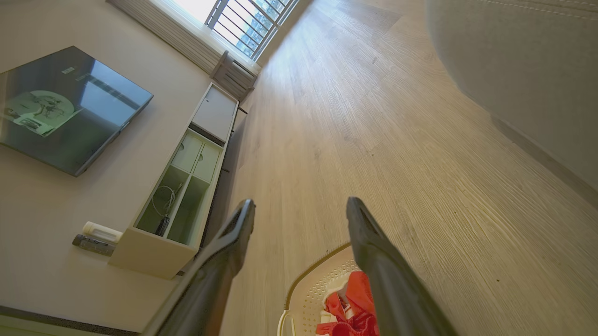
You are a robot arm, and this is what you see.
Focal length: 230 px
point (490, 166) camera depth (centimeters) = 49
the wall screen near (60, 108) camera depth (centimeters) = 162
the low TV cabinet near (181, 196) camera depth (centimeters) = 136
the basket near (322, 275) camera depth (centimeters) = 54
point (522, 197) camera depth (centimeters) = 42
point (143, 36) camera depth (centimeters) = 320
